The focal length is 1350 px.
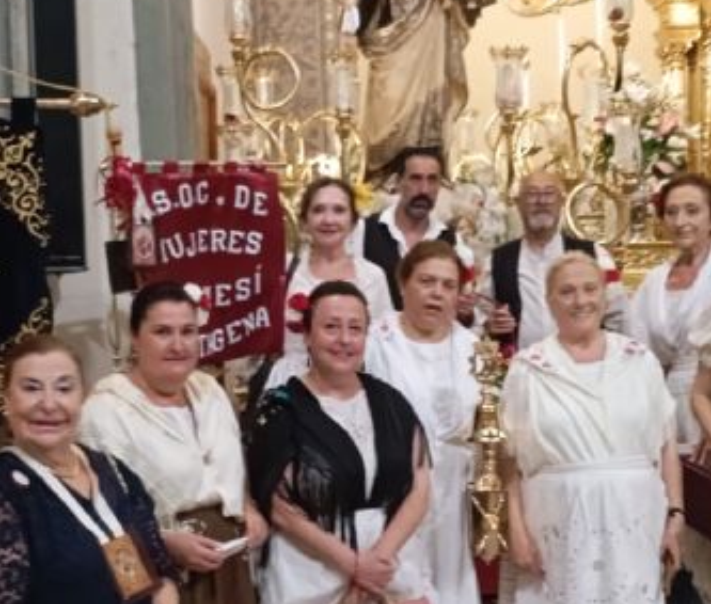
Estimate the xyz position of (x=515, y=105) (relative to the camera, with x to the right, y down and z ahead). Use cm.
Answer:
(70, -86, 594)

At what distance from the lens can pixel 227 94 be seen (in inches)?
253

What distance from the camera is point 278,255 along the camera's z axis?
454 centimetres

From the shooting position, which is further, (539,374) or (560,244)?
(560,244)

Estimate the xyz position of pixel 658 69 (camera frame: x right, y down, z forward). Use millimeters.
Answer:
(2456, -1881, 11015)

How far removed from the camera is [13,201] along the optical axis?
15.0 feet

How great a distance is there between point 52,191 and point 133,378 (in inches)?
73.6

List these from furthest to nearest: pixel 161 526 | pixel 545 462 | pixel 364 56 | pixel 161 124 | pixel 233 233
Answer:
pixel 364 56
pixel 161 124
pixel 233 233
pixel 545 462
pixel 161 526

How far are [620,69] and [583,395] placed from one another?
106 inches

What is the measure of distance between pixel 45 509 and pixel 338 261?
2.00 m

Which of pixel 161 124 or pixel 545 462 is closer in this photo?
pixel 545 462

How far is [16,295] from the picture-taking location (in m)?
4.58

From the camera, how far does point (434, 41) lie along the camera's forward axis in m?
8.43

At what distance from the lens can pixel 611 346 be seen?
12.6ft

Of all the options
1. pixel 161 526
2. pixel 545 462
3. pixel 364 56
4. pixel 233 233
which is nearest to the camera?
pixel 161 526

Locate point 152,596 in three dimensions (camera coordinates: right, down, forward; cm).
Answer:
(-42, 61, 277)

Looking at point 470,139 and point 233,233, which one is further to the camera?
point 470,139

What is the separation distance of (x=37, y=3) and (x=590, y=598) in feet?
10.0

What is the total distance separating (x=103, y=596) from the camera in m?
2.64

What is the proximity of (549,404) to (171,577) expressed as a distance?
1301mm

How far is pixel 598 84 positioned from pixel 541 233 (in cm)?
253

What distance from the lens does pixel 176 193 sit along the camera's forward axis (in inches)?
175

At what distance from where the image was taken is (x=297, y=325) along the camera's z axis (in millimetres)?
4255
